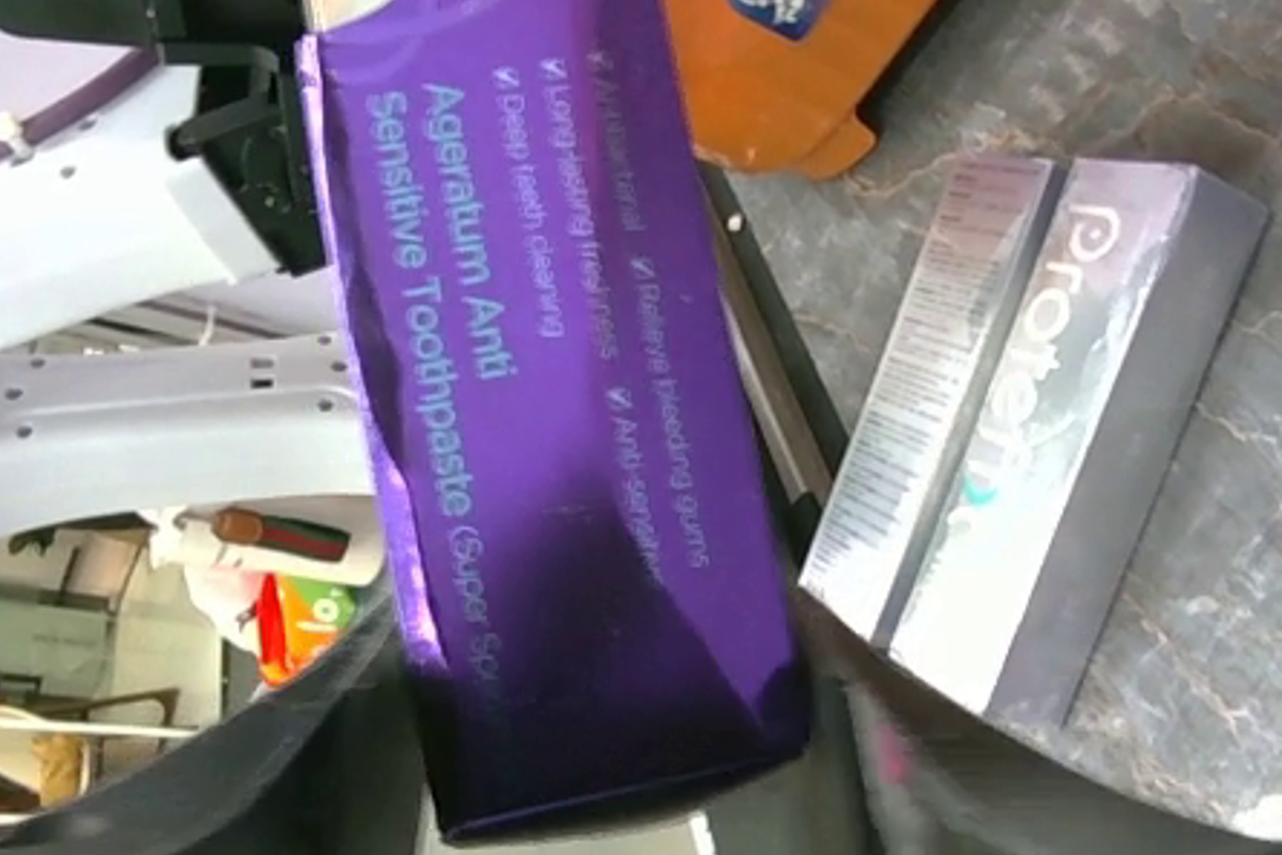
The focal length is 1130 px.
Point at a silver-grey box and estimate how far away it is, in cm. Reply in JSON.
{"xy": [1148, 254], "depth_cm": 31.5}
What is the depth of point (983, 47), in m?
0.44
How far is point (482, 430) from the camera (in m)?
0.11
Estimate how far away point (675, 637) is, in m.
0.11
